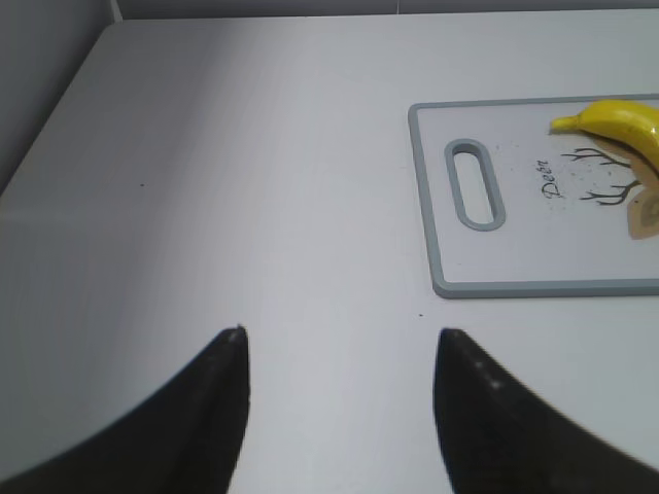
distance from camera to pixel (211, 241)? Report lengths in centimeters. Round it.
43cm
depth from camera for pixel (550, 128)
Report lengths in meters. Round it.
0.49m
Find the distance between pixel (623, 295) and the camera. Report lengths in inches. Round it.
15in
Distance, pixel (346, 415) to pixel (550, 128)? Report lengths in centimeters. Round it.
34cm
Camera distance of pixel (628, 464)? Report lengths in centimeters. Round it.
7cm
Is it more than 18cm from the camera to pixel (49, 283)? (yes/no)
Yes
